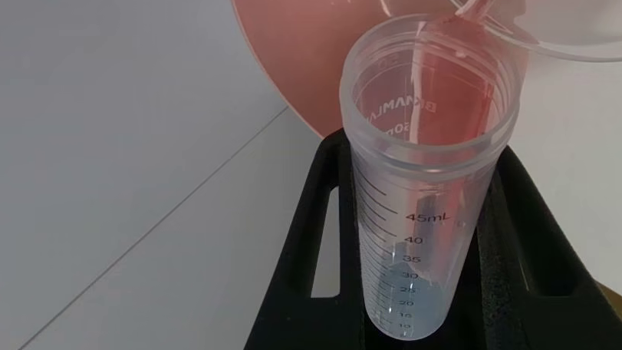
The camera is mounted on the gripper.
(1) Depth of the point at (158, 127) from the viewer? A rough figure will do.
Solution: Approx. 35 centimeters
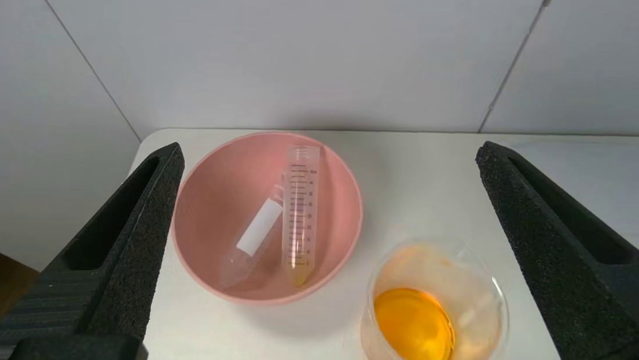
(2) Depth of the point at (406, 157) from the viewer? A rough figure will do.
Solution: Approx. 40 centimeters
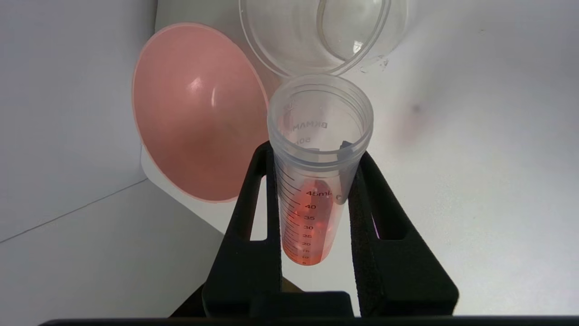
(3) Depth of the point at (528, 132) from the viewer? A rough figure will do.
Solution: Approx. 21 centimeters
